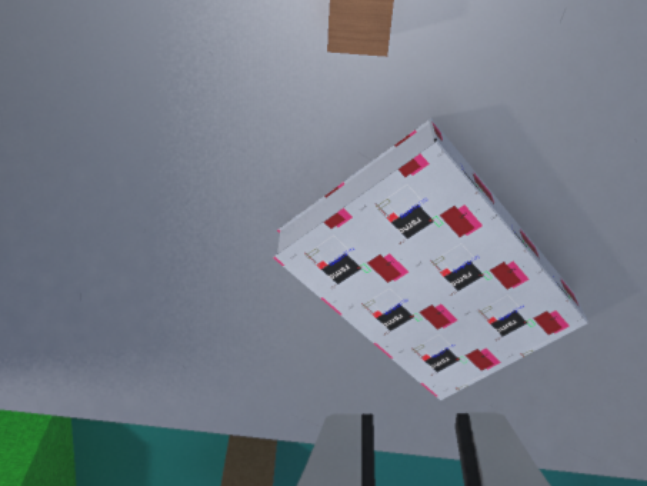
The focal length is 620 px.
Depth of the cube seen at (360, 17) from the viewer? (in centimetres) Say it as you would aloud.
thirty-two centimetres
How far away from the viewer does the book seen at (430, 266) sit? (in centimetres) Say it as you would aloud.
forty-one centimetres
Is the gap between the camera and pixel (17, 43) smaller than 65 centimetres?
yep
Which of the two, pixel (383, 233) or pixel (144, 485), is further from the camera?
pixel (144, 485)
